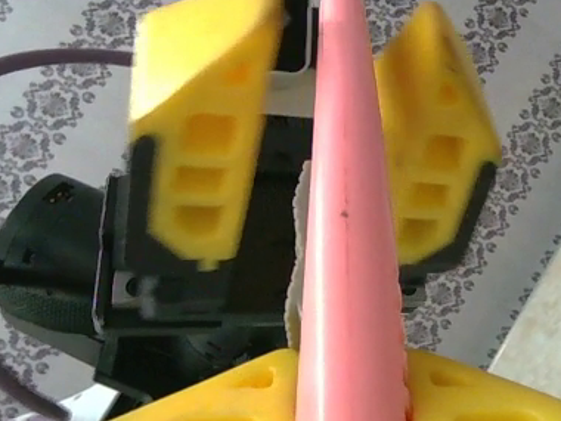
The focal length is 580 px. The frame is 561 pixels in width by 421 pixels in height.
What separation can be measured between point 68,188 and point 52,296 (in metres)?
0.045

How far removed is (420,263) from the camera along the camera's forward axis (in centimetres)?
14.9

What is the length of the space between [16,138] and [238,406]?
72.4cm

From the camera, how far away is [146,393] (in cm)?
26.5

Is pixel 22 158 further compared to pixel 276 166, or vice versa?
pixel 22 158

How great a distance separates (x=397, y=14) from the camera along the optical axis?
0.743 meters

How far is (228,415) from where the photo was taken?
0.246 feet

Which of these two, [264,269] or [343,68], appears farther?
[264,269]

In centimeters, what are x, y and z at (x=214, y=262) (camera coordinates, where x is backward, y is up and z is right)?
(-14.5, -1.2, -1.5)

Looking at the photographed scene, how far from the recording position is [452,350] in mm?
769

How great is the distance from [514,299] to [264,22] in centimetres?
75.4

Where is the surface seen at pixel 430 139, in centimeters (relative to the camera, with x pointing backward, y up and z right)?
(-12.8, 1.6, 3.4)

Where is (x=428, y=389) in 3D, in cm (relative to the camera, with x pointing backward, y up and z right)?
(-7.8, -2.4, 2.0)

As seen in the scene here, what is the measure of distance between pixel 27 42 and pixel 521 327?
681 mm

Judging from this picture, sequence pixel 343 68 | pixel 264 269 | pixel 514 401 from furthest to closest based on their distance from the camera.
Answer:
pixel 264 269 → pixel 343 68 → pixel 514 401

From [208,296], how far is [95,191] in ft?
0.411

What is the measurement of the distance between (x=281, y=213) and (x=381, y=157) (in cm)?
9.2

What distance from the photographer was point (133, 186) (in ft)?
0.407

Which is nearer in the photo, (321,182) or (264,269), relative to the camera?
(321,182)

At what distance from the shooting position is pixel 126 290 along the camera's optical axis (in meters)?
0.171

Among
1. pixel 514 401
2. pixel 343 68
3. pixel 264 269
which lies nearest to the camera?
pixel 514 401

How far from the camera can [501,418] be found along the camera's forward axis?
7.1 centimetres

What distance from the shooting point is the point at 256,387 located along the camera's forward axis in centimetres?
8.2
